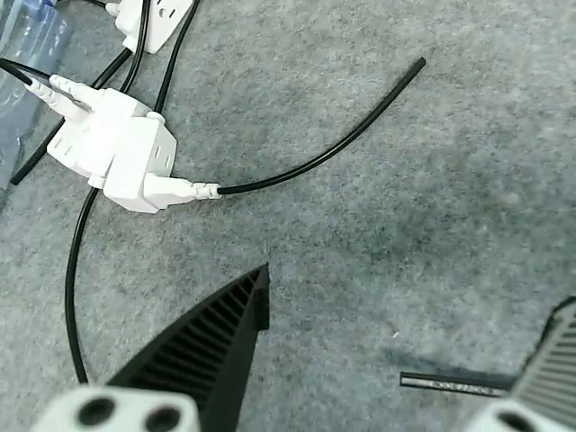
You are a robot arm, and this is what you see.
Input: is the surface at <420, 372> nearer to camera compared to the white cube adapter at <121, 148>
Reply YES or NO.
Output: YES
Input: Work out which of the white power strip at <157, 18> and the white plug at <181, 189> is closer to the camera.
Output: the white plug
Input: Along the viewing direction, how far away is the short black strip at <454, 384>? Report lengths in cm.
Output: 15.3cm
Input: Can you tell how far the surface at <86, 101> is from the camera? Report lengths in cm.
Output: 23.5cm
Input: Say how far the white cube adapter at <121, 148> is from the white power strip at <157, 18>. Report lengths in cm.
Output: 10.2cm
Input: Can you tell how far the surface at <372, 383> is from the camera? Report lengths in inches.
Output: 6.5in
